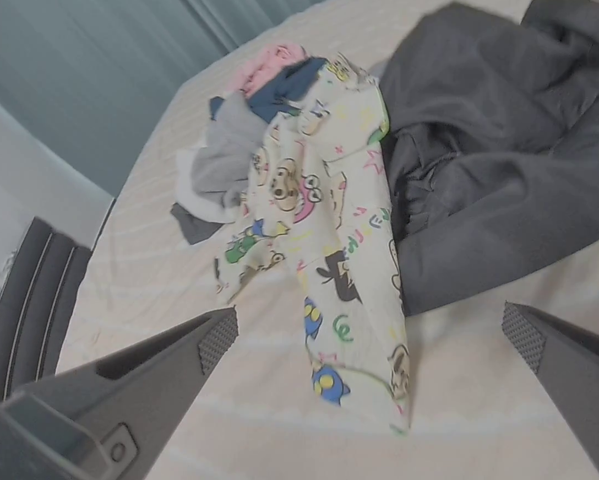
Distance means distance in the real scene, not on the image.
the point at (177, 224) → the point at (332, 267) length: 411 millimetres.
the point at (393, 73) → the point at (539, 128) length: 124 millimetres.
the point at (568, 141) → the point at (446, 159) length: 93 millimetres.
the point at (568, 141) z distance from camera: 128 millimetres.
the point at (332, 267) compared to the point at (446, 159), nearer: The point at (446, 159).
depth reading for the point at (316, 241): 243 millimetres.
